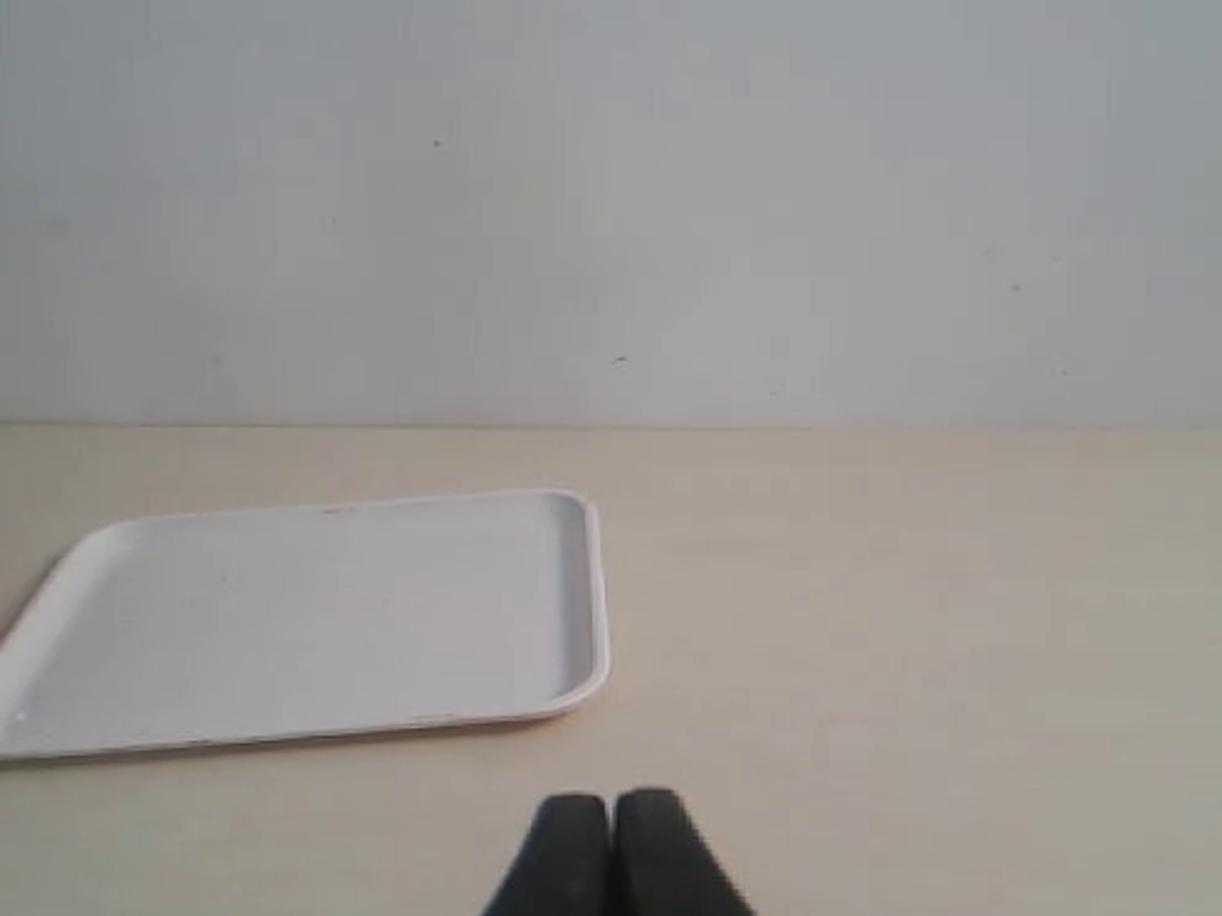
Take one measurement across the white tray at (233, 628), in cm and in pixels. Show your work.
Real size ≈ 26.4 cm
Edges: (1, 645), (602, 599)
Size in the image = sqrt((602 - 1)^2 + (645 - 599)^2) = 603 px
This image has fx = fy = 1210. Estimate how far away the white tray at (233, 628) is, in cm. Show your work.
Distance = focal length * real size / size in the image = 1210 * 26.4 / 603 = 53.0 cm
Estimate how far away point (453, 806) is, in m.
0.44
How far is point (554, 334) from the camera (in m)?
0.70
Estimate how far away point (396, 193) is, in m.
0.68
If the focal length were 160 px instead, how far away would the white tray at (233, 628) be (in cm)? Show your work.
Distance = focal length * real size / size in the image = 160 * 26.4 / 603 = 7.0 cm
